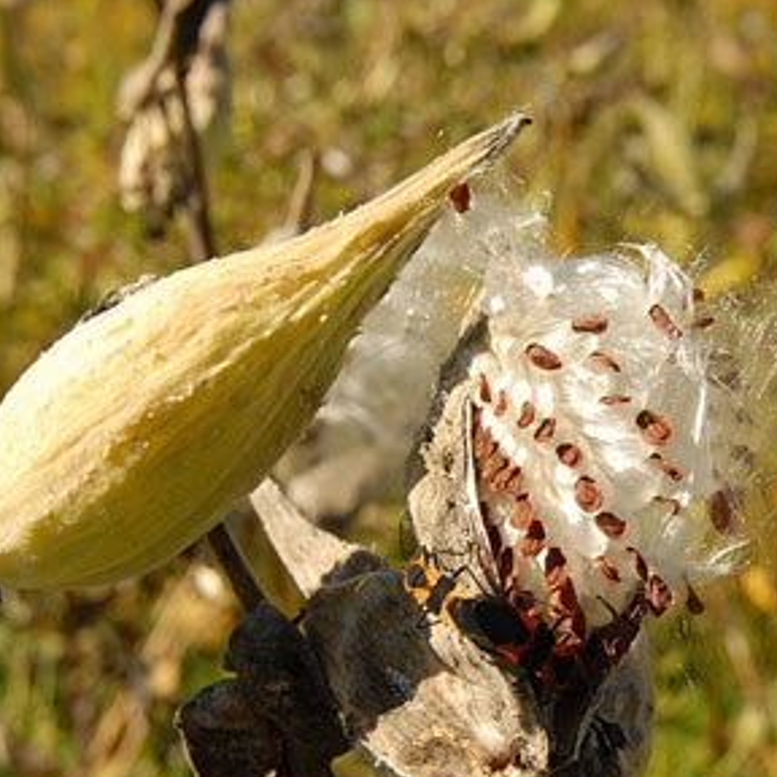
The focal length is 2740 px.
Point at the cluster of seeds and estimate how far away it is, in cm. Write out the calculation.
Pixel: (602, 441)
Opposite edges: (592, 257), (619, 651)
Size in pixels = sqrt((619 - 592)^2 + (651 - 257)^2) = 395 px
Real size ≈ 4.9 cm
Depth = focal length * real size / size in pixels = 2740 * 4.9 / 395 = 34.0 cm
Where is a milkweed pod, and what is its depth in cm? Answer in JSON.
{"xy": [182, 397], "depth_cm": 33.8}
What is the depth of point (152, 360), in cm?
33.8
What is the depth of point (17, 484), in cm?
34.0
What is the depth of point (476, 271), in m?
0.36
